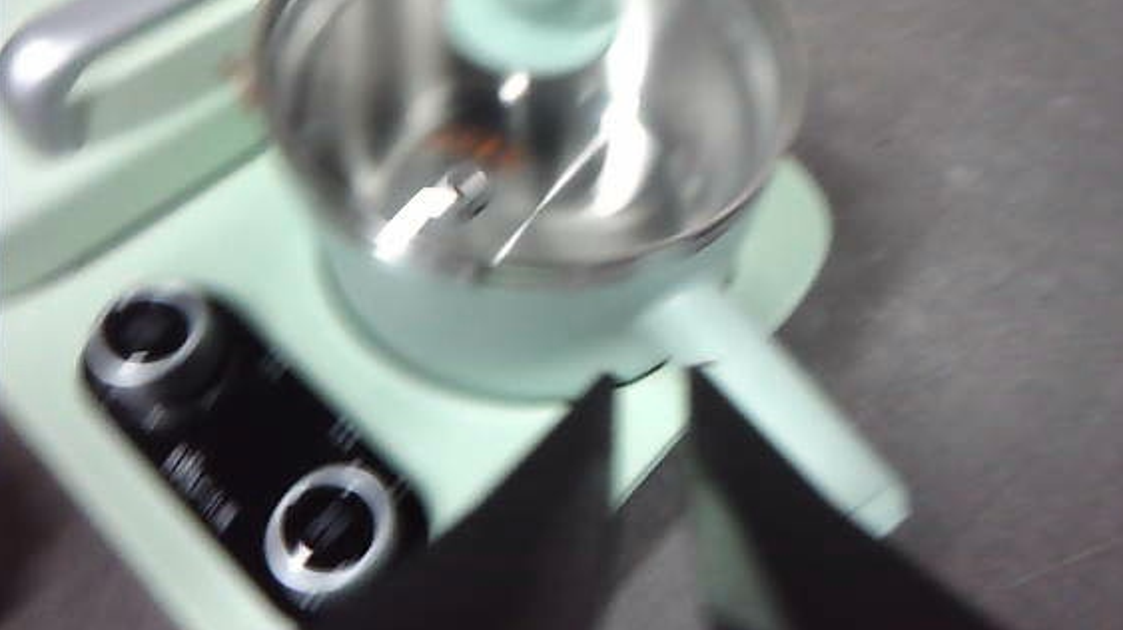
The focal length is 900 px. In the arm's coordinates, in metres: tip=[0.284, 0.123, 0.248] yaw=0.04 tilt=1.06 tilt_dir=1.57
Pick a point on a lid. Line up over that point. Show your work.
Lid: at (535, 50)
Where the gripper would land: below the image
Error right in the image: about -0.027 m
Error up in the image: about 0.125 m
Image right, in the arm's axes = (cos(yaw), sin(yaw)) = (cos(0.04), sin(0.04)) = (0.999, 0.040)
Image up, in the arm's axes = (-sin(yaw), cos(yaw)) = (-0.040, 0.999)
Move = error right * image right + error up * image up = -0.027 * (0.999, 0.040) + 0.125 * (-0.040, 0.999) = (-0.032, 0.124) m
New position = tip + move = (0.284, 0.123) + (-0.032, 0.124) = (0.252, 0.247) m
Length of the move = sqrt((-0.032)^2 + 0.124^2) = 0.128 m
Lined up before moving (within 0.02 m)? 0.128 >= 0.02, so no
